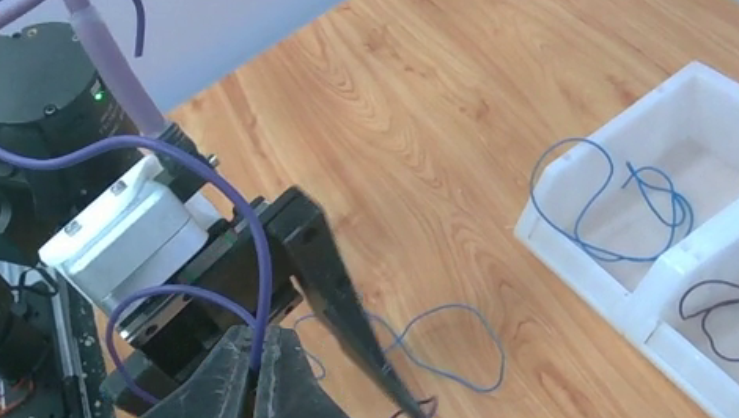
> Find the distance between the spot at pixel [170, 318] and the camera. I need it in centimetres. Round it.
25
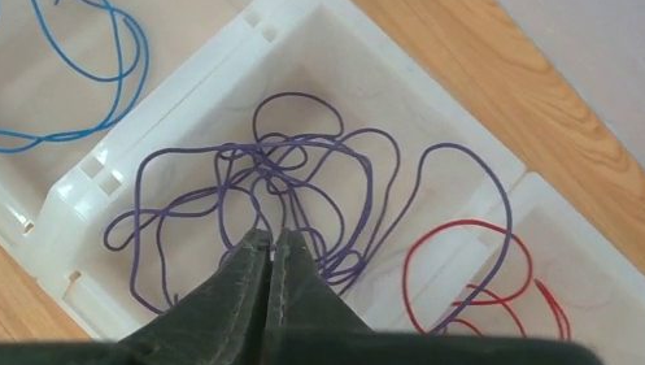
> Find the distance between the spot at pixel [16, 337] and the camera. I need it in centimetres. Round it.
27
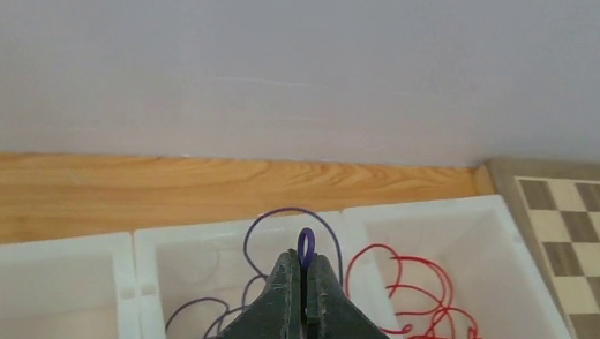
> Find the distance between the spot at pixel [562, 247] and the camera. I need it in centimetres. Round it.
40
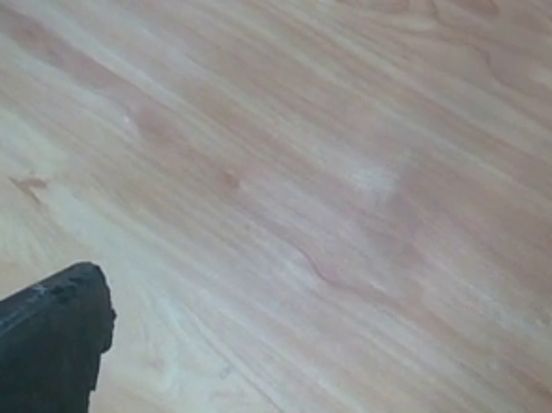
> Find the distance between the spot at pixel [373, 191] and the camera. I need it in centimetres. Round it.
33
